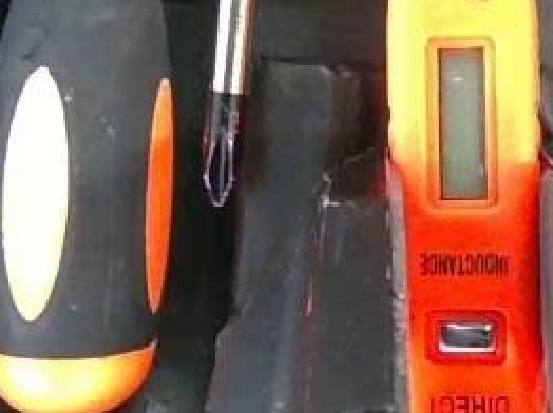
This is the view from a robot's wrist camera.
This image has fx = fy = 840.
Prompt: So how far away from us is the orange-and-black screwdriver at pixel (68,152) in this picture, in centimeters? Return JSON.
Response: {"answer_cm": 10.0}

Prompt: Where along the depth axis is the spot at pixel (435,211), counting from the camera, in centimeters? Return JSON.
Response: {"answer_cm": 9.0}

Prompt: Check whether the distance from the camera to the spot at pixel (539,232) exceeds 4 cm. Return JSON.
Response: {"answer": true}

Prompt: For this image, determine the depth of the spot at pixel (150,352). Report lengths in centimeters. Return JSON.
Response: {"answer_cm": 10.9}

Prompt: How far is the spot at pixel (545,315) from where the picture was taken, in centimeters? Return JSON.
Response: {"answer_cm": 8.6}

